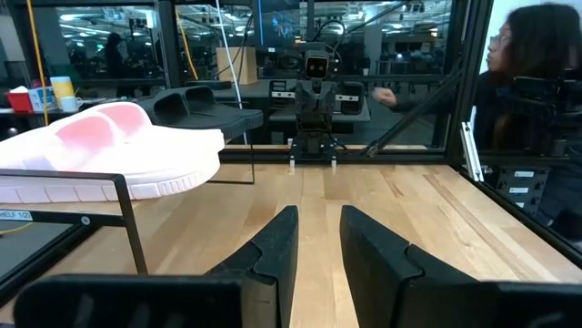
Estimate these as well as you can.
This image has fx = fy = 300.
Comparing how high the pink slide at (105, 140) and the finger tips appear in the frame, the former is higher.
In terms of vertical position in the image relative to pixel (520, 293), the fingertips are further up.
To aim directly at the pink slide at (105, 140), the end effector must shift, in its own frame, down.
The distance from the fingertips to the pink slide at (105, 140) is 31 cm.
